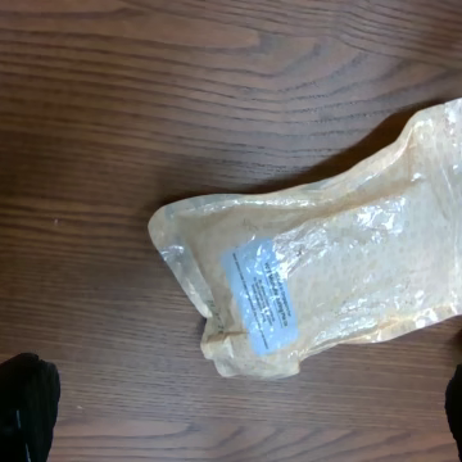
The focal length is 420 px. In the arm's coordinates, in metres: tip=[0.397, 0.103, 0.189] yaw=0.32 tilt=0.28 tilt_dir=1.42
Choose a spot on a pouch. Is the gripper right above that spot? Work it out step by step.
Pouch: at (343, 275)
Going straight down, the gripper lands at: (212, 231)
Error right in the picture ≈ 0.083 m
Error up in the picture ≈ -0.030 m
Picture right, in the arm's axes = (cos(yaw), sin(yaw)) = (cos(0.32), sin(0.32)) = (0.949, 0.315)
Picture up, in the arm's axes = (-sin(yaw), cos(yaw)) = (-0.315, 0.949)
Move = error right × picture right + error up × picture up = 0.083 × (0.949, 0.315) + (-0.030) × (-0.315, 0.949) = (0.088, -0.002) m
New position = tip + move = (0.397, 0.103) + (0.088, -0.002) = (0.485, 0.101) m
Distance to move = √(0.088² + (-0.002)²) = 0.088 m
Lined up (within 0.02 m)? 0.088 ≥ 0.02, so no
